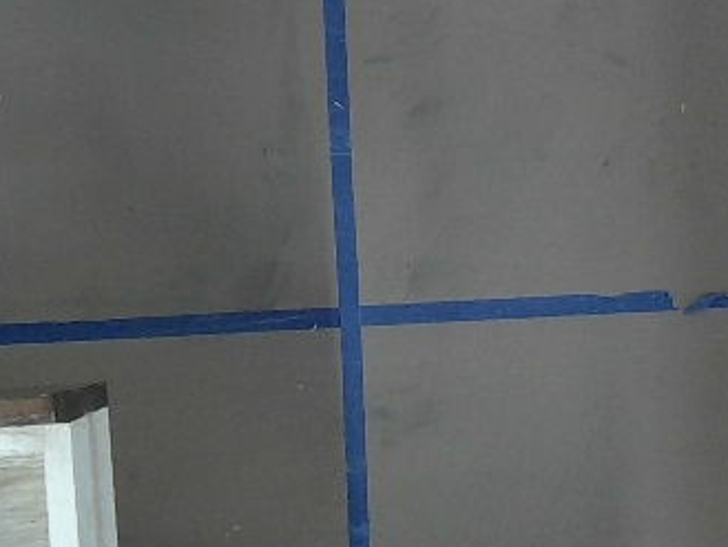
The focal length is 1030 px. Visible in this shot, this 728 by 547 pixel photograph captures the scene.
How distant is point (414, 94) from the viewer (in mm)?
490

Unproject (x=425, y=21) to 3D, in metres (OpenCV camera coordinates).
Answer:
(0.028, -0.117, 0.489)

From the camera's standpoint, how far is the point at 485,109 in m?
0.492

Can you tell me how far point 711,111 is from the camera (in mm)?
498

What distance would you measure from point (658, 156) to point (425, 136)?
0.110 metres

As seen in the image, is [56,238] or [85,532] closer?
[85,532]

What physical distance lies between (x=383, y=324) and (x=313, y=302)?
35mm

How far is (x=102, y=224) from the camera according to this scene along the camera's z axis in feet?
1.582

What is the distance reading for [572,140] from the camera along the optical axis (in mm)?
494

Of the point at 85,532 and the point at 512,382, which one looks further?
the point at 512,382

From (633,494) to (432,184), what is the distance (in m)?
0.178

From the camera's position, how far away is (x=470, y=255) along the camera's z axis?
493 millimetres

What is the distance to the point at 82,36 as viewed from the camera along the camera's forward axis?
48.0 cm

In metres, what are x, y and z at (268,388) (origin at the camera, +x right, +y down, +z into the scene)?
(-0.046, 0.055, 0.489)

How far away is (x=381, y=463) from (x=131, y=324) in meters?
0.137

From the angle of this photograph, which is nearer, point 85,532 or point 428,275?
point 85,532

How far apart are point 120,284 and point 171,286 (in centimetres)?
2.4

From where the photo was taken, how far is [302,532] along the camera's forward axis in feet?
1.610

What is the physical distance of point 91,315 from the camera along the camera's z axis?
0.483 metres

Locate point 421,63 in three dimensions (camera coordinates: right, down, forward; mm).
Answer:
(26, -98, 489)

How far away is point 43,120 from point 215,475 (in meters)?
0.187
